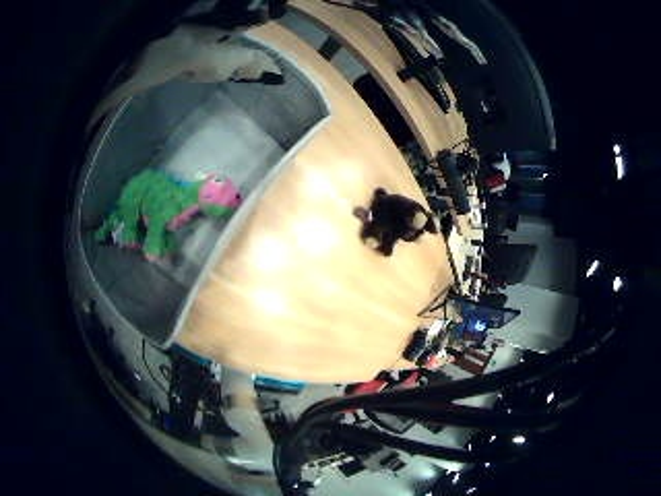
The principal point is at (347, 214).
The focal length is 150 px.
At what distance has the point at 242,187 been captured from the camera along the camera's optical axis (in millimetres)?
240

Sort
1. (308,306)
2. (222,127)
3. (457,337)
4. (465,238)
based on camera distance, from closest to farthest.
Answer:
(222,127)
(308,306)
(465,238)
(457,337)

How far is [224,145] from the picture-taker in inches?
8.27

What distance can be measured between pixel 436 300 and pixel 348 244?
2.693 ft

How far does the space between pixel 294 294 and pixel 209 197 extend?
0.819 feet

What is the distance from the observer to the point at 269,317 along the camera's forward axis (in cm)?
28.6

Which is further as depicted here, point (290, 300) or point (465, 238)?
point (465, 238)

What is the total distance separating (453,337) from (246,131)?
2027 millimetres

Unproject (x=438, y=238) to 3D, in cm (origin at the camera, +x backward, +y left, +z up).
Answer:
(-64.7, -43.7, -5.6)

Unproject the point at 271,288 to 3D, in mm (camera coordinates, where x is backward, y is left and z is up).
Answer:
(-287, 148, -126)

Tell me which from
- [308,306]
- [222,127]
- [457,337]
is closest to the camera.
[222,127]

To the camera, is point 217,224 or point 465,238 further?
point 465,238

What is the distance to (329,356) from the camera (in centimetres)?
38.0

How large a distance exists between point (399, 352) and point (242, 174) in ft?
3.428

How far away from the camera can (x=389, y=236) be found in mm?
402

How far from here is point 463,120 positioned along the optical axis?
690 millimetres

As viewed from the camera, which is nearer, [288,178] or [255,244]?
[255,244]

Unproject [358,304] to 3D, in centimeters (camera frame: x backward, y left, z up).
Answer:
(-41.5, -4.0, -22.4)

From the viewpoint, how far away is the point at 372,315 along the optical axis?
455mm

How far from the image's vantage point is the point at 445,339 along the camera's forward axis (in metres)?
1.027

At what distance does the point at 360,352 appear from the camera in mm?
449

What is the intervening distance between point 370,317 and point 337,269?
0.747ft

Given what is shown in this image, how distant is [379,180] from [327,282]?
29.7cm
